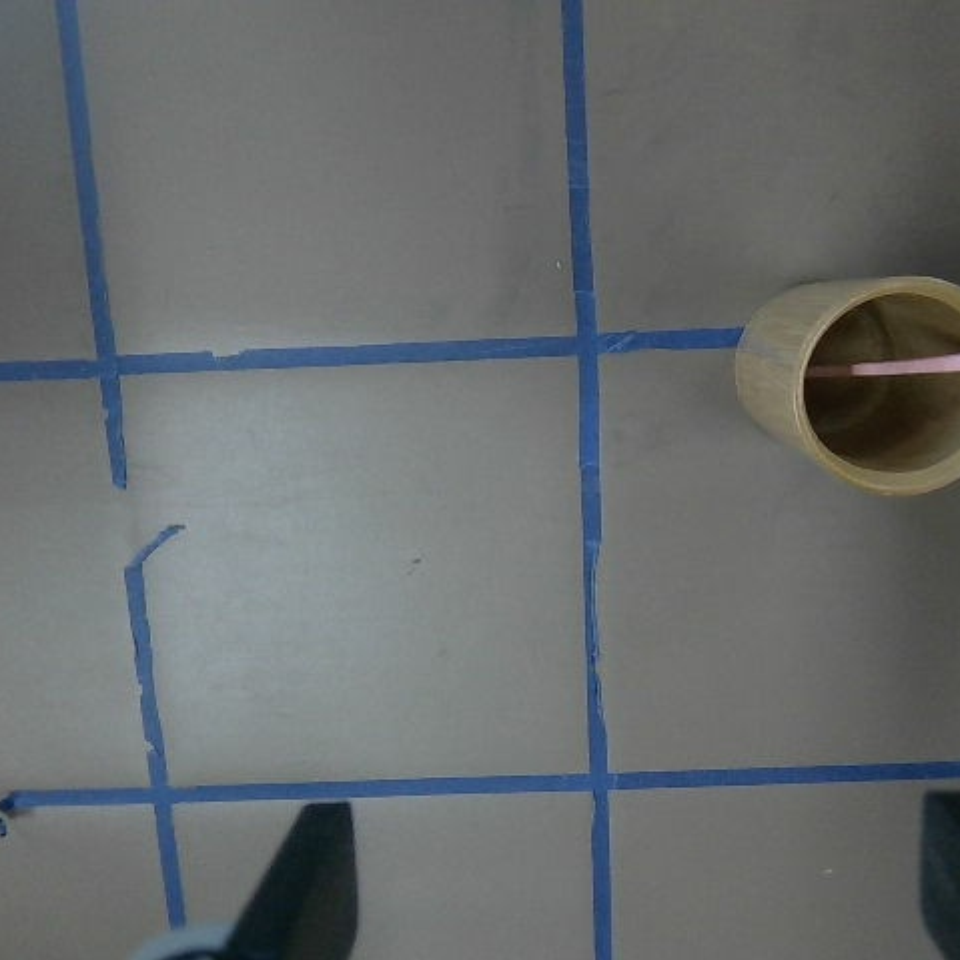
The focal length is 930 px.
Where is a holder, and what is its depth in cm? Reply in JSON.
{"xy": [776, 377], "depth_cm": 37.6}
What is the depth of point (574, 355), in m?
0.473
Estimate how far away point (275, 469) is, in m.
0.485
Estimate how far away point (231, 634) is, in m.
0.502
